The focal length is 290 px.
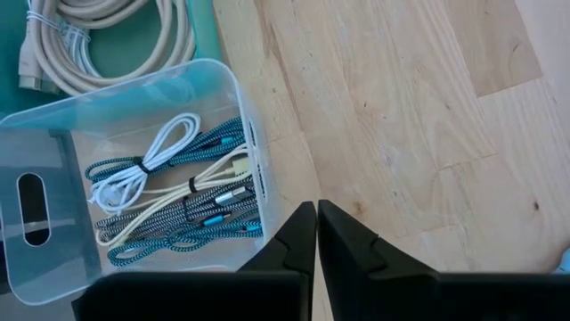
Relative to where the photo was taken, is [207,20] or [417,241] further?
[207,20]

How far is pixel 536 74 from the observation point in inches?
8.64

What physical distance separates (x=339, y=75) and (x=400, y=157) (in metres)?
0.086

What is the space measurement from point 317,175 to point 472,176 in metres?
0.123

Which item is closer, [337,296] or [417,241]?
[337,296]

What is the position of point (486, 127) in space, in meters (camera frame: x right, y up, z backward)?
(0.159, 0.028, -0.225)

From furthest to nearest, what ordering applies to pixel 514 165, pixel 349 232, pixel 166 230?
pixel 166 230, pixel 514 165, pixel 349 232

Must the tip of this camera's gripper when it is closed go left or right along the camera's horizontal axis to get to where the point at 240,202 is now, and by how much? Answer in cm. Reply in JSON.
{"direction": "left", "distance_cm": 4.9}

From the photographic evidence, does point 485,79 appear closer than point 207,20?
Yes

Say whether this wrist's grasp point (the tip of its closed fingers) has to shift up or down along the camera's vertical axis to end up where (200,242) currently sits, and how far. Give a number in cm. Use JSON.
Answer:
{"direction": "down", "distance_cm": 5.4}

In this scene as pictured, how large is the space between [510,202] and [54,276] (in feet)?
1.263

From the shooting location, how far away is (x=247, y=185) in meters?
0.237

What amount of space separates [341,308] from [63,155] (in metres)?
0.313

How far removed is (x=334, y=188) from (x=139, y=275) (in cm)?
22.0

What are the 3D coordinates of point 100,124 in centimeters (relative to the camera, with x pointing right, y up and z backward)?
(-17.9, 3.7, -27.5)

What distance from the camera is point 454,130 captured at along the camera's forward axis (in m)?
0.229

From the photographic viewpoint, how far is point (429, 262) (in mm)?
230

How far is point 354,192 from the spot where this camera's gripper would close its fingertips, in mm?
142

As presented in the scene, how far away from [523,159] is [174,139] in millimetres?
292

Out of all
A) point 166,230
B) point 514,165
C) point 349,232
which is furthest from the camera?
point 166,230

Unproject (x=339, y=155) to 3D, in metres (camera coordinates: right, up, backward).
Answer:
(0.046, 0.006, -0.246)

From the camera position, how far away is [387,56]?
240mm

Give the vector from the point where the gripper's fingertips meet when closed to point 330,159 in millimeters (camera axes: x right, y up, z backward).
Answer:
(28, 21, -138)

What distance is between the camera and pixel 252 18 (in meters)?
0.264

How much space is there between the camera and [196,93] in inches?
10.12

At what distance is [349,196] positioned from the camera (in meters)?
0.243

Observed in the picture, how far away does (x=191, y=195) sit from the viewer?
0.862 ft
